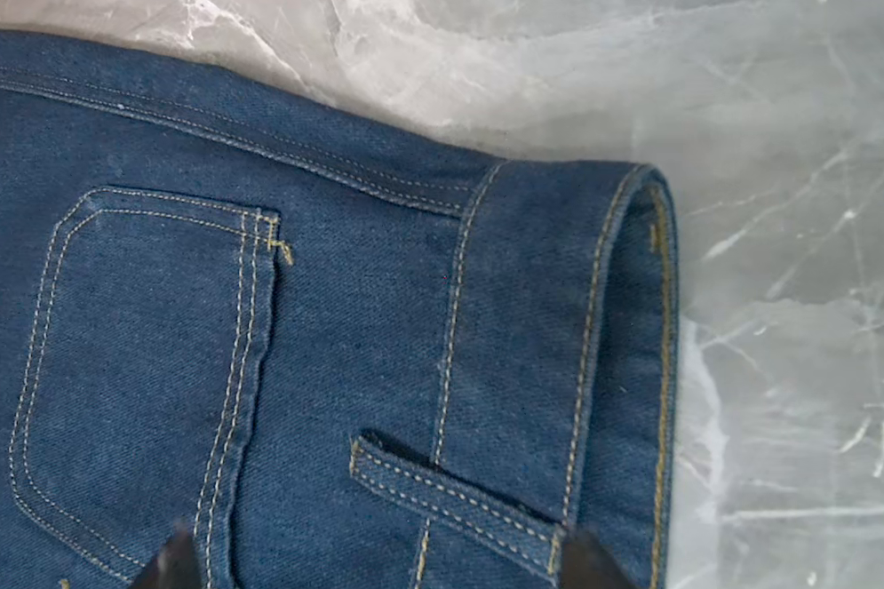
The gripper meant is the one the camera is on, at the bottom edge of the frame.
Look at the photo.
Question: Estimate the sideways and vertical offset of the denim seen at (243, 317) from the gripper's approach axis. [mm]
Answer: It's 46 mm to the left and 37 mm down in the gripper's frame.

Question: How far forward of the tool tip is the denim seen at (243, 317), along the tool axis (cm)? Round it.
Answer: 11 cm or so.

